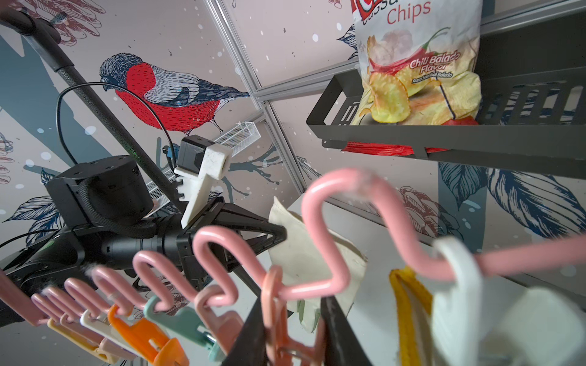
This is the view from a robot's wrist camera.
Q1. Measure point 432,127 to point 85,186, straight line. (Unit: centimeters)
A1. 35.0 cm

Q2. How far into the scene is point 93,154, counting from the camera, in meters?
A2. 0.549 m

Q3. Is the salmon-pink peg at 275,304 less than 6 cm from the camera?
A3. No

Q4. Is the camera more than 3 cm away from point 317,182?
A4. Yes

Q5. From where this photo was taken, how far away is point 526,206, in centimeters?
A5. 36.3 cm

